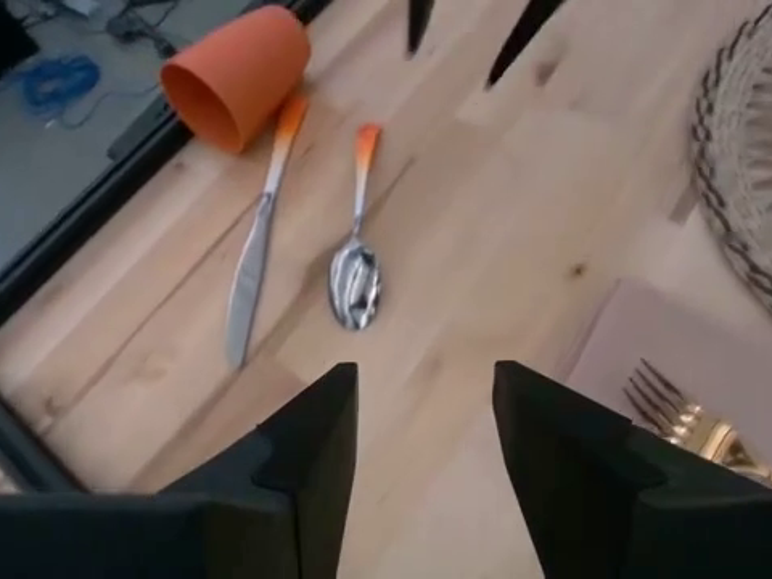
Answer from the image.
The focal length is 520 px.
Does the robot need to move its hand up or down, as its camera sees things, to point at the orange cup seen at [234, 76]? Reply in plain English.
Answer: Move up in the image.
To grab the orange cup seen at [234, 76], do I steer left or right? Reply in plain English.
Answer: The orange cup seen at [234, 76]? left.
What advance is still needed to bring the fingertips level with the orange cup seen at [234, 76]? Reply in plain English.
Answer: Roughly 30.1 centimetres ahead of the tips.
